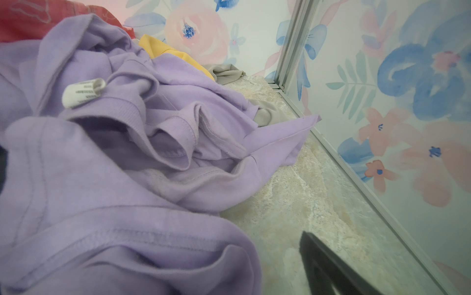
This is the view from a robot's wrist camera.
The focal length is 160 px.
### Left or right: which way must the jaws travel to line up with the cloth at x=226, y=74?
right

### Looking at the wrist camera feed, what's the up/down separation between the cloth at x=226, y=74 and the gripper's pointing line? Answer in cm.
up: 5.5

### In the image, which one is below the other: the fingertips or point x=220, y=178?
the fingertips

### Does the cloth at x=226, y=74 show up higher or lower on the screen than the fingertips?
higher

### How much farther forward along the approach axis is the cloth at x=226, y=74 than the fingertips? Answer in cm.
37.6

